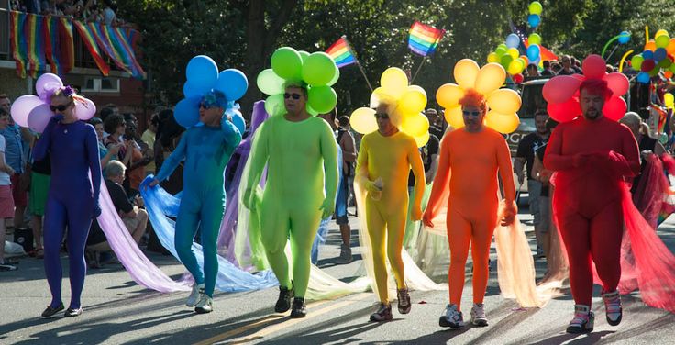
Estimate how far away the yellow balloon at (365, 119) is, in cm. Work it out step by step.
Edges: (349, 120), (376, 120)
Real size ≈ 22.9 cm
Size in pixels = 376 − 349 = 27 px
Focal length ≈ 2210 px
Depth = focal length × real size / size in pixels = 2210 × 22.9 / 27 = 1874.4 cm
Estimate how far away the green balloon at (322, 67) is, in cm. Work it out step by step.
Edges: (301, 71), (339, 71)
Real size ≈ 30.0 cm
Size in pixels = 339 − 301 = 38 px
Depth = focal length × real size / size in pixels = 2210 × 30.0 / 38 = 1744.7 cm
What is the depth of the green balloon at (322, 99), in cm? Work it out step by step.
Edges: (307, 99), (337, 99)
Real size ≈ 24.2 cm
Size in pixels = 337 − 307 = 30 px
Depth = focal length × real size / size in pixels = 2210 × 24.2 / 30 = 1782.7 cm
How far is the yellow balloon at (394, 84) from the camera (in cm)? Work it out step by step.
Edges: (382, 72), (405, 89)
Real size ≈ 23.2 cm
Size in pixels = √((405 − 382)² + (89 − 72)²) = 29 px
Depth = focal length × real size / size in pixels = 2210 × 23.2 / 29 = 1768.0 cm
